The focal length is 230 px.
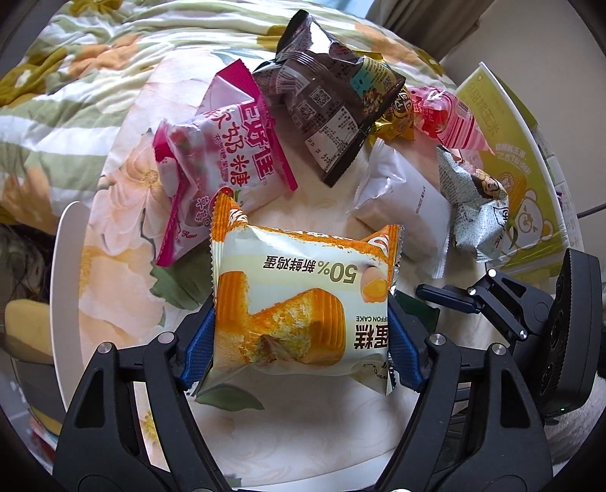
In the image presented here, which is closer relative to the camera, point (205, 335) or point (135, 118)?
point (205, 335)

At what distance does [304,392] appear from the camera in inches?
5.10

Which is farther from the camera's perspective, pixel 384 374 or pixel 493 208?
pixel 493 208

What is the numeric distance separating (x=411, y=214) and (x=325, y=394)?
14.6 cm

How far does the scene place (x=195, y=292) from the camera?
0.430 ft

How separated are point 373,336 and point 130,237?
5.98 inches

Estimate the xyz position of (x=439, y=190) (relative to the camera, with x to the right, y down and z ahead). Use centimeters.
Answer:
(15.8, -4.7, 23.3)

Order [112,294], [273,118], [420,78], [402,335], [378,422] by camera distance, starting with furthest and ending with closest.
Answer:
[420,78] > [273,118] > [378,422] > [112,294] > [402,335]

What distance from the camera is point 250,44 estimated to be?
0.462 meters

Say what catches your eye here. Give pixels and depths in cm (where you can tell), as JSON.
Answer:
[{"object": "brown packet", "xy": [325, 106], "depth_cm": 14.3}, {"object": "pink candy packet", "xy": [227, 159], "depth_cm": 12.2}, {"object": "floral quilt", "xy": [94, 56]}, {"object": "yellow-green corn box", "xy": [508, 151]}]

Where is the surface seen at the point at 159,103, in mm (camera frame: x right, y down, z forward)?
(-125, -112, 153)

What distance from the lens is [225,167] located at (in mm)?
123

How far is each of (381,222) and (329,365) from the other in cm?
11.7

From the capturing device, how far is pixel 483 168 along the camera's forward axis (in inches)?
9.23

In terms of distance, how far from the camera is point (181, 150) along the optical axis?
10.5 centimetres

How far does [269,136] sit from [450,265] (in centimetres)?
20.6

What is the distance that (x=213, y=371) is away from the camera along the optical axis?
75 millimetres

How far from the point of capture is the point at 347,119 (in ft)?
0.512
